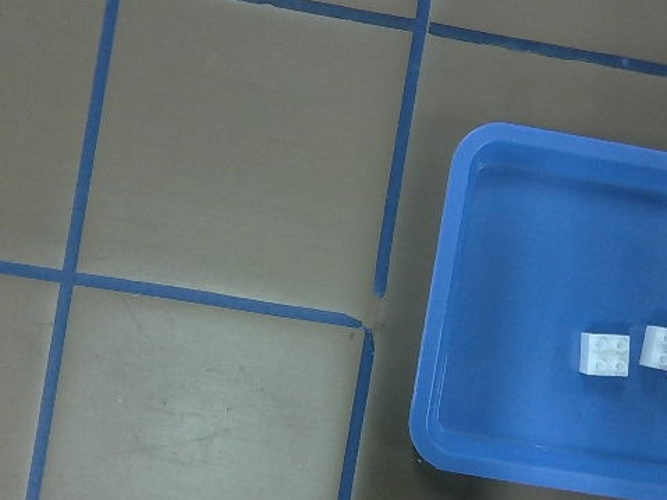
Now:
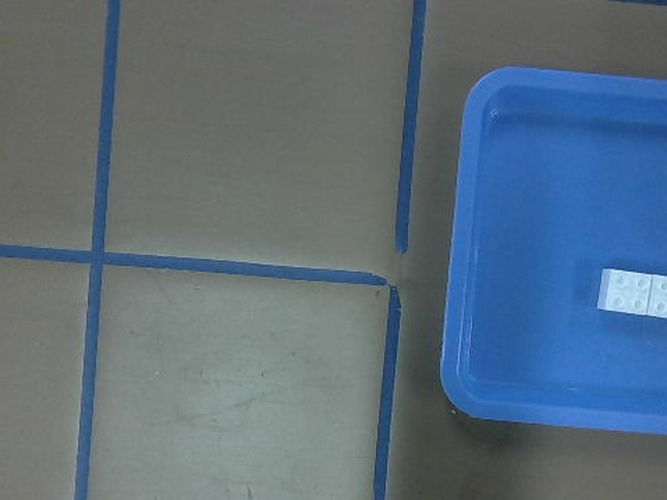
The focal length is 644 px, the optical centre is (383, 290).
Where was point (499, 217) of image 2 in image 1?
[479, 269]
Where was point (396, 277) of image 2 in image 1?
[371, 321]
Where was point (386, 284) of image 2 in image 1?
[361, 327]
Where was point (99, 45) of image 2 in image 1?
[90, 63]
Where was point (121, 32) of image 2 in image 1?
[114, 53]
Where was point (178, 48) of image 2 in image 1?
[171, 73]
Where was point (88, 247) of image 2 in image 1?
[60, 265]
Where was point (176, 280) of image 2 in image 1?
[147, 307]
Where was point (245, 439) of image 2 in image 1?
[205, 474]
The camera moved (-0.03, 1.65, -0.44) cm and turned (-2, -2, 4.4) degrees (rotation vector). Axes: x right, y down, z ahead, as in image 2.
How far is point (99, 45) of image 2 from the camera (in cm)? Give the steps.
Match in image 1: (90, 63)
Lens distortion: small
Corrected for the turn = (90, 63) rotated by (2, 2, -4.4) degrees = (96, 64)
Shift in y = 64 - 45 = 19 px
Pixels from centre = 64 - 290 = -226 px
Depth = (focal length · move down - pixels from centre · move ahead) / shift = (644 · 1.65 - (-226) · (-0.44)) / 19 = (1062.6 - 99.44) / 19 = 963.16 / 19 = 50.7 cm
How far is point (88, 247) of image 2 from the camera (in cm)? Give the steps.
Match in image 1: (60, 265)
Lens distortion: small
Corrected for the turn = (60, 265) rotated by (2, 2, -4.4) degrees = (85, 267)
Shift in y = 267 - 247 = 20 px
Pixels from centre = 267 - 290 = -23 px
Depth = (focal length · move down - pixels from centre · move ahead) / shift = (644 · 1.65 - (-23) · (-0.44)) / 20 = (1062.6 - 10.12) / 20 = 1052.48 / 20 = 52.6 cm
